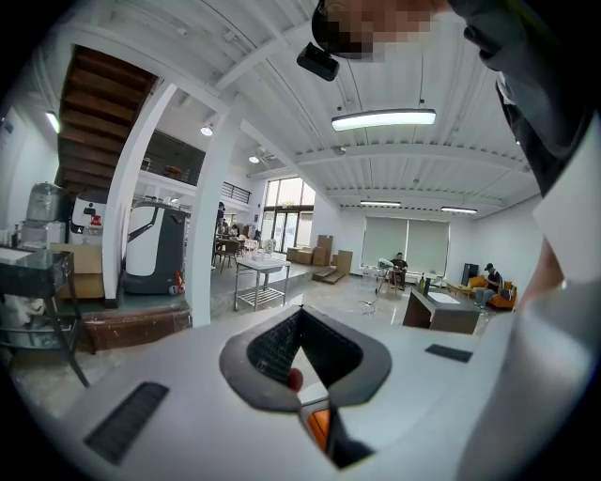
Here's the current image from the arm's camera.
Measured from the camera, pixel x=189, y=175 is 534 centimetres away.
Of pixel x=176, y=179 and pixel x=416, y=308, nearest the camera position is pixel x=416, y=308.
The camera is separated from pixel x=344, y=145 by 211 centimetres.
Seen from the camera, pixel x=405, y=232 lies at a depth of 445 centimetres.
